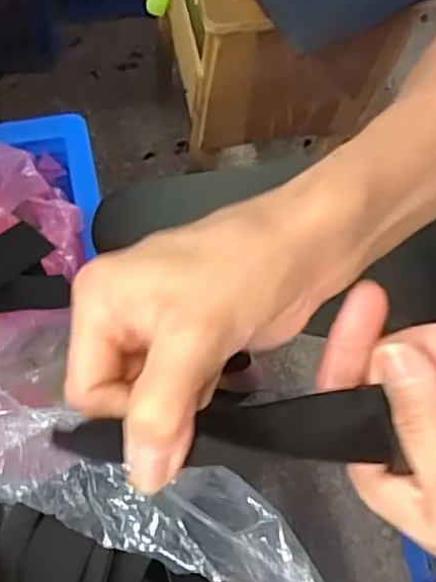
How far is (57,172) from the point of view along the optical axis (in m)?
0.603

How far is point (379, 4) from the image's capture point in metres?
0.657

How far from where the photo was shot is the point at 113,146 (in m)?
1.103

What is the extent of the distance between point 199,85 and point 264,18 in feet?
0.441

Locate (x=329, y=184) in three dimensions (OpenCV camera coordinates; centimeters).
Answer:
(3.8, -3.7, 24.3)

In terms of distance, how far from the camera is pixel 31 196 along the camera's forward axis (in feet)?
1.889

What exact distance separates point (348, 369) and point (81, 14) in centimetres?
110.6

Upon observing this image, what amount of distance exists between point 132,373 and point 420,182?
0.135 meters

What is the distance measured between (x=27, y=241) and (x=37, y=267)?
2.4 centimetres

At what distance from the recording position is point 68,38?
1190 mm

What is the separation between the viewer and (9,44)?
1095 mm

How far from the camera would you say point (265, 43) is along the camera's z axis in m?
0.705

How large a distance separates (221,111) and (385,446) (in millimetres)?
617

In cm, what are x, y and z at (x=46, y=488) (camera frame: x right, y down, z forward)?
(-10.0, 11.4, 35.2)

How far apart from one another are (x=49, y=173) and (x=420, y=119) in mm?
408

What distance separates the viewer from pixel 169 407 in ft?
0.668

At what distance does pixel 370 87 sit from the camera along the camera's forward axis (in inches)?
32.60

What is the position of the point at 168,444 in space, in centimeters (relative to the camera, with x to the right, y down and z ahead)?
(-1.7, 5.1, 20.8)
